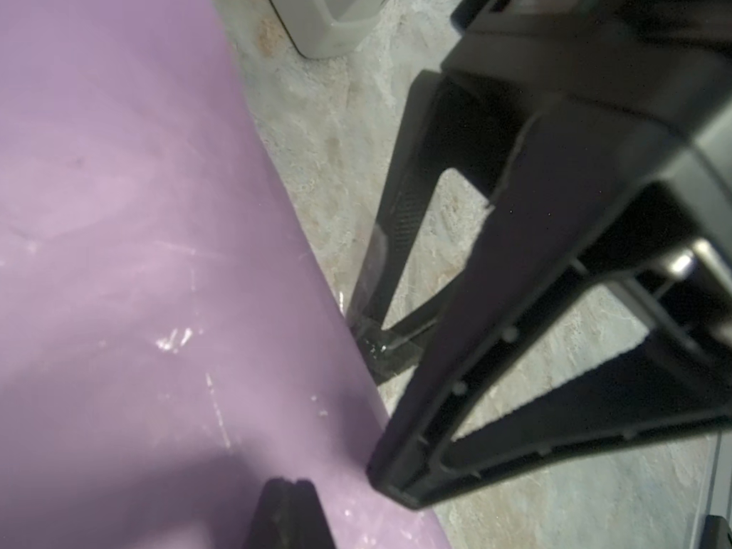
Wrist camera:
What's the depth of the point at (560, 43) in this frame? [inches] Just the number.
3.4
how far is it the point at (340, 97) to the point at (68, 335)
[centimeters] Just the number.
21.4
